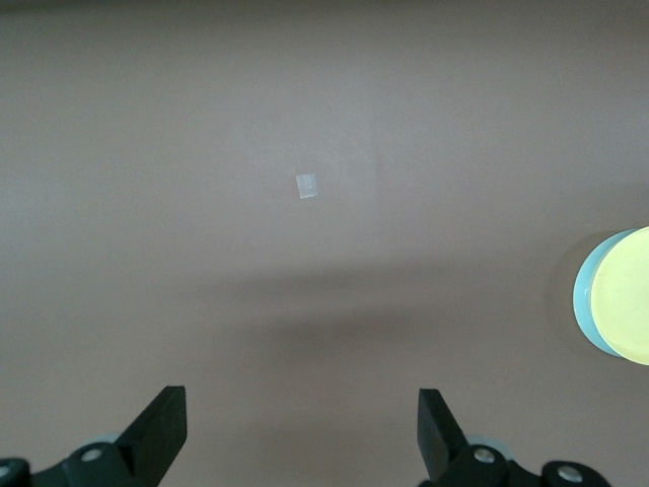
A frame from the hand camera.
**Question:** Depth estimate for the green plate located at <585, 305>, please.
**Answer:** 524 millimetres

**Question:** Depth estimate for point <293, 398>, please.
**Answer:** 553 millimetres

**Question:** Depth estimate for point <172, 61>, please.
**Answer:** 503 millimetres

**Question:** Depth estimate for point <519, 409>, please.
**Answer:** 553 millimetres

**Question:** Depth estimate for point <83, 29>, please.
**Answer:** 500 millimetres

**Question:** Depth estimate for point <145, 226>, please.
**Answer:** 528 millimetres

